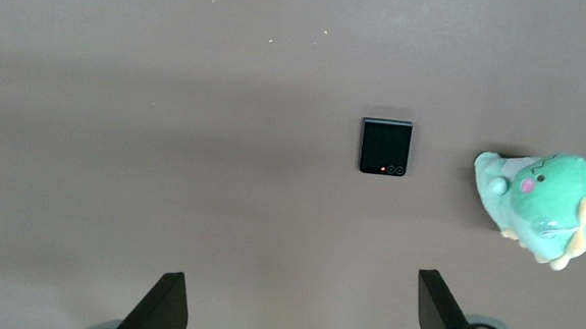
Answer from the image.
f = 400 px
How far away from the viewer does the plush sit? In m, please. Leave out the unit. Answer: 0.430
right shift needed to reach the plush? Answer: yes
